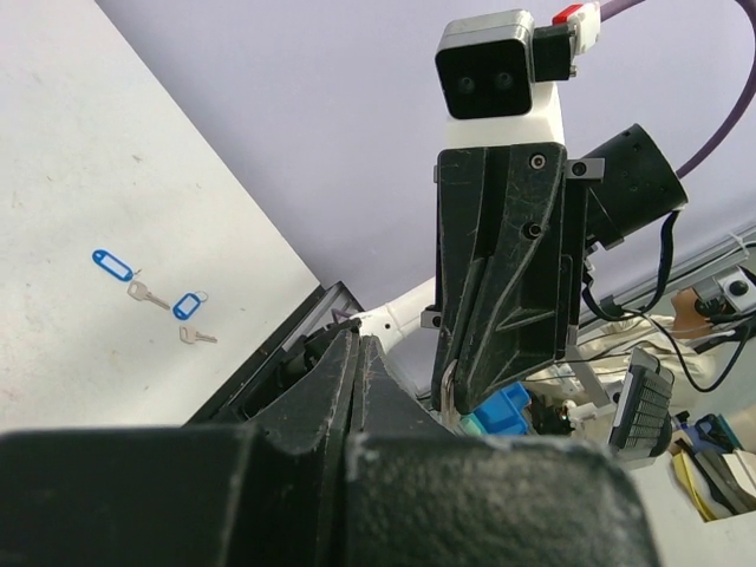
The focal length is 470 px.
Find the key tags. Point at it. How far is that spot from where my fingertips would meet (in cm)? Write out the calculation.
Where the fingertips would meet: pixel (359, 342), depth ≈ 14.9 cm
Key tags: pixel (115, 262), depth ≈ 53.9 cm
Forward = object depth − fingertip depth = 53.9 − 14.9 = 39.0 cm
Right of the fingertips ≈ -29.9 cm
Down from the fingertips ≈ -4.8 cm
Straight-line distance = √(forward² + right² + down²) = √(39.0² + (-29.9)² + (-4.8)²) = 49.4 cm
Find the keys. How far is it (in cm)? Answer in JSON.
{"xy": [147, 293], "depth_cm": 55.1}
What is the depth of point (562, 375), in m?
1.400
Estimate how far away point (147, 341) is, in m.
0.519
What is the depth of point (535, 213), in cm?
19.6
